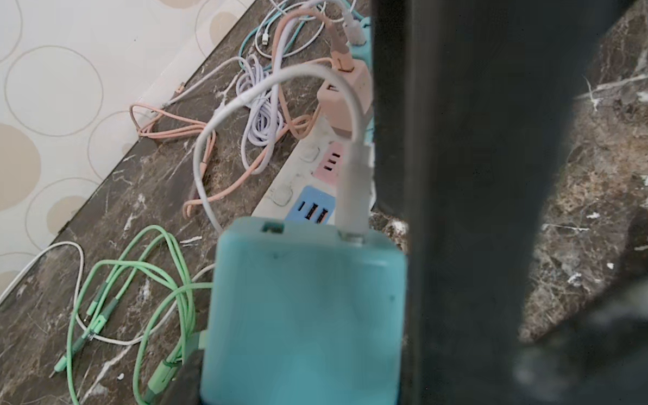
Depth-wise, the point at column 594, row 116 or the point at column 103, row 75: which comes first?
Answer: The point at column 594, row 116.
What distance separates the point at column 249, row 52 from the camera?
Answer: 46.0 centimetres.
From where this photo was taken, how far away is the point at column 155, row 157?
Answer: 43.4 centimetres.
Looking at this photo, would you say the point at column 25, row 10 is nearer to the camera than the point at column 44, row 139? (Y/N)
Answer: Y.
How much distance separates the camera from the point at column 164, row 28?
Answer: 47.5 centimetres.
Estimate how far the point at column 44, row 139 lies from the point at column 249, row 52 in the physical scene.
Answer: 27.6 centimetres.
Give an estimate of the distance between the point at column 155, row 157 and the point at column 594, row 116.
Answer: 43.1 centimetres.
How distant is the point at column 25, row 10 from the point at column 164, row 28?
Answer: 16.0 centimetres.
